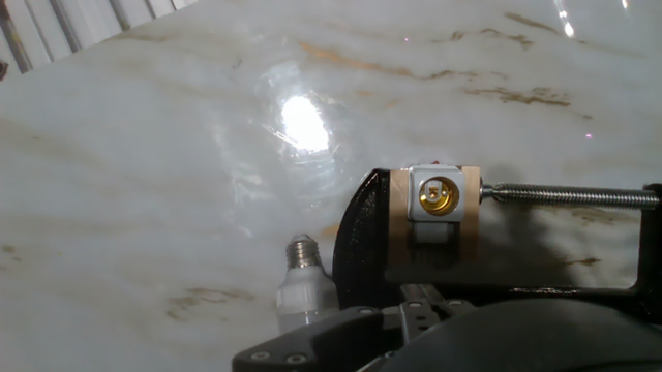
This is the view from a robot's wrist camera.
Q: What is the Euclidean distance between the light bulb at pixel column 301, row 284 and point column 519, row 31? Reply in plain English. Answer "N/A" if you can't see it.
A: As the crow flies, the light bulb at pixel column 301, row 284 to point column 519, row 31 is 27.2 centimeters.
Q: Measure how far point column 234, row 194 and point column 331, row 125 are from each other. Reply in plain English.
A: From point column 234, row 194 to point column 331, row 125 it is 9.9 centimeters.
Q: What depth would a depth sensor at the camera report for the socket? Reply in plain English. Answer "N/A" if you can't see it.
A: In this image, the depth of the socket is roughly 36.6 centimeters.
